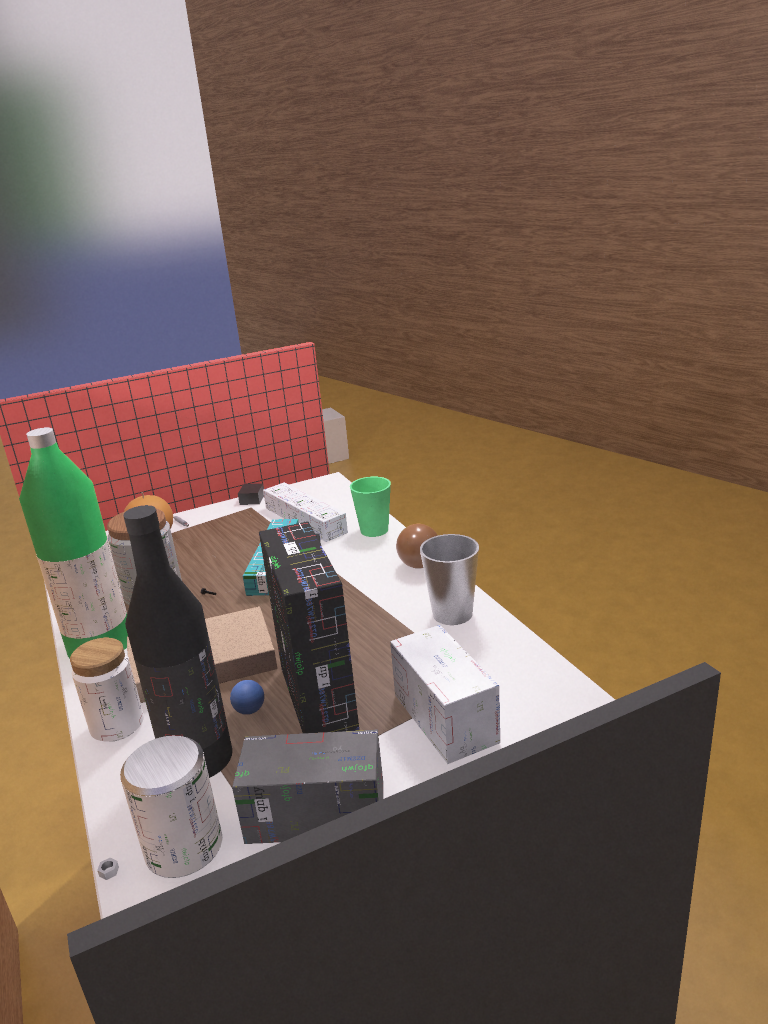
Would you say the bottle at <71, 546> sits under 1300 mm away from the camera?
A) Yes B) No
A
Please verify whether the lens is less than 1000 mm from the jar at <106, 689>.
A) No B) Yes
B
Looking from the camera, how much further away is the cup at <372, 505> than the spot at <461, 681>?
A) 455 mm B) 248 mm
A
